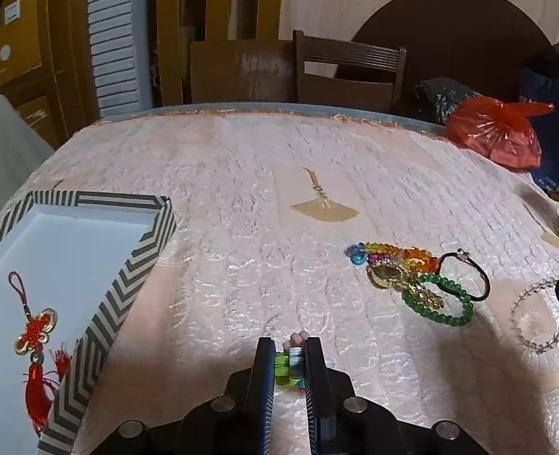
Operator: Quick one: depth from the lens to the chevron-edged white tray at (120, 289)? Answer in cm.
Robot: 19.3 cm
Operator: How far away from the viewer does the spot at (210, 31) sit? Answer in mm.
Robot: 870 mm
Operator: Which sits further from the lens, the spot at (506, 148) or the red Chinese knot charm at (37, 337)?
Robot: The spot at (506, 148)
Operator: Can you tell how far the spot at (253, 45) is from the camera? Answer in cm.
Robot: 88.5 cm
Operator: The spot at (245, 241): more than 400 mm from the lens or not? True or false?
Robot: False
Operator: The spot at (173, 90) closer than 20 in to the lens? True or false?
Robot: False
